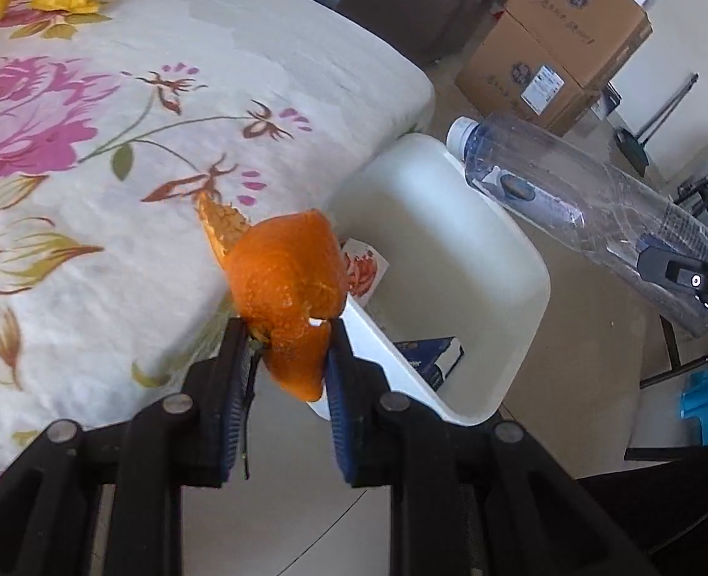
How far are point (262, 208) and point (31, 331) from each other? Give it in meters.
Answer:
0.129
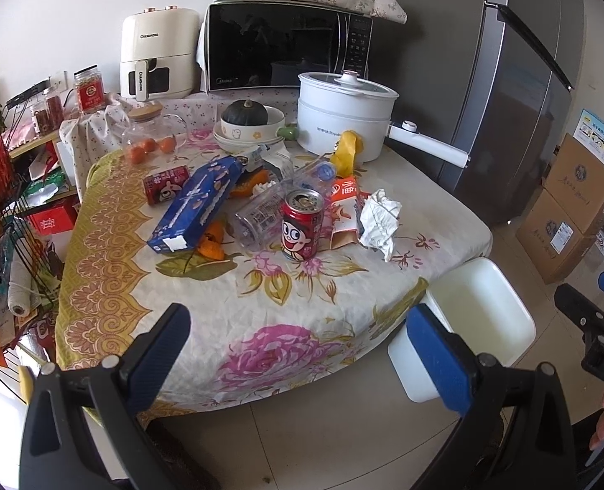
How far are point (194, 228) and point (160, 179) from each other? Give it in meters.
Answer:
0.159
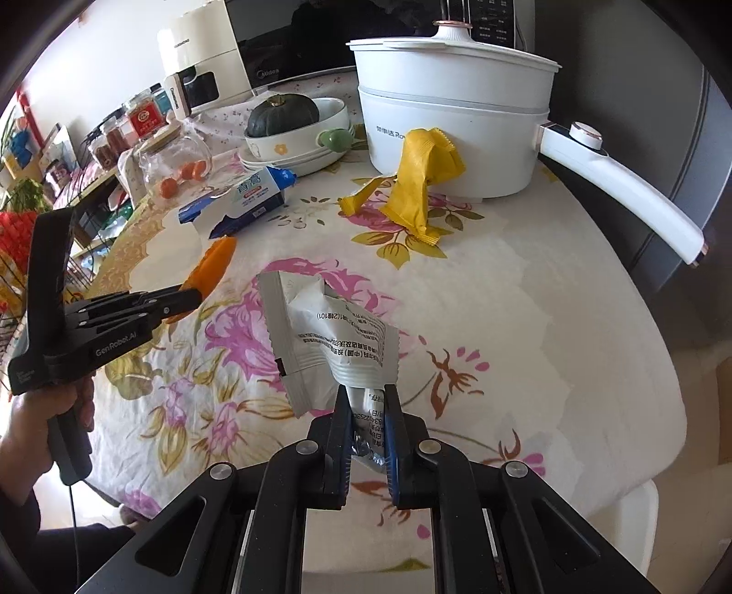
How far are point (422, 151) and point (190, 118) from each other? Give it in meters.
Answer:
0.556
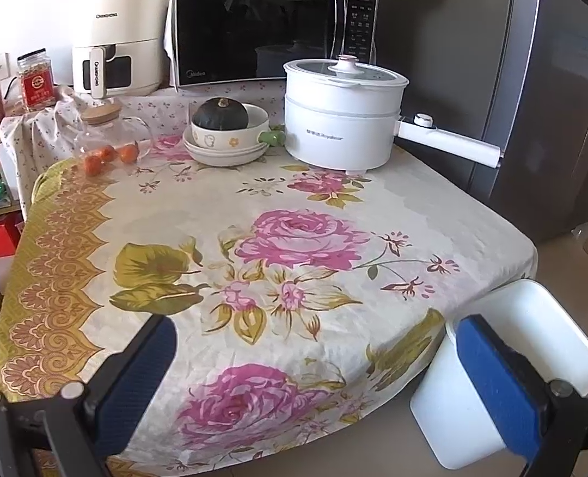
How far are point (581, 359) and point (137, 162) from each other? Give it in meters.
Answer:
0.867
